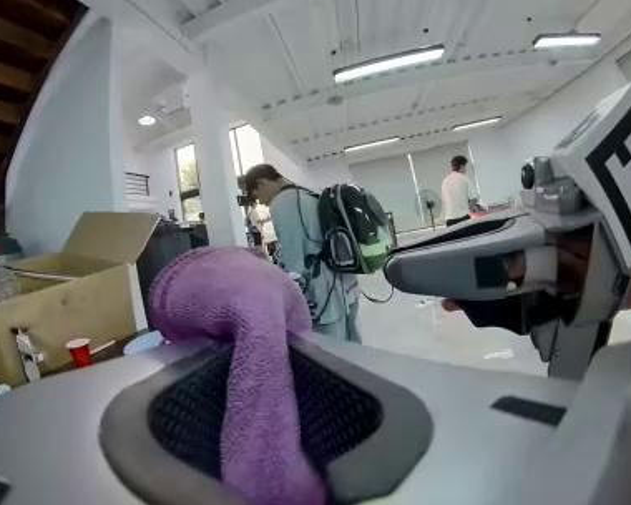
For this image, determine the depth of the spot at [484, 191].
504.5 centimeters.

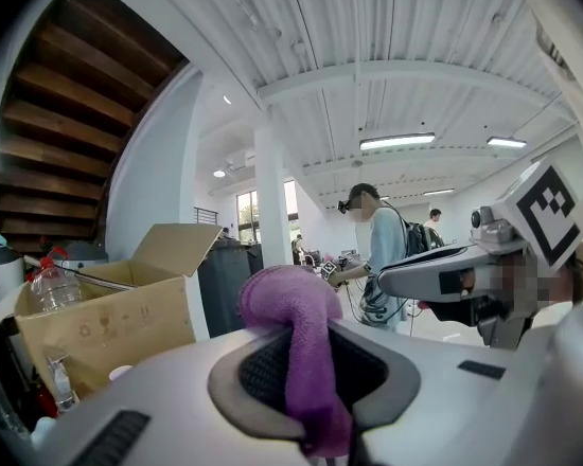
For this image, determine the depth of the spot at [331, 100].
160.7 centimeters.

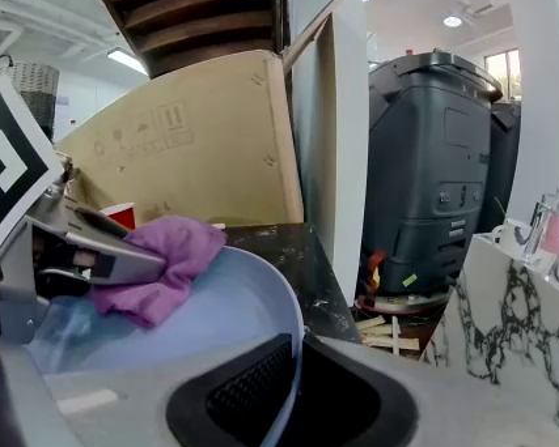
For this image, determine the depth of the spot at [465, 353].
34.2 centimeters.

